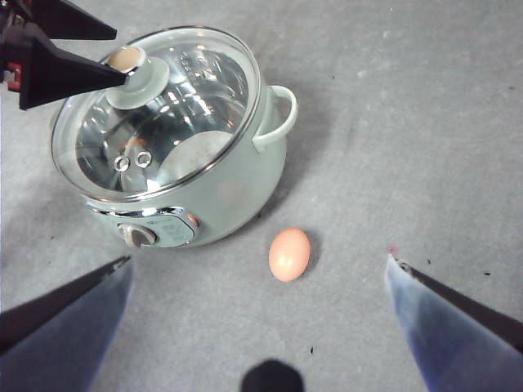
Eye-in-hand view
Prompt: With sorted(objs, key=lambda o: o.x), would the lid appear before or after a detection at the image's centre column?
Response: Before.

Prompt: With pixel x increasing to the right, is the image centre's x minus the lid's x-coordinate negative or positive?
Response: Positive.

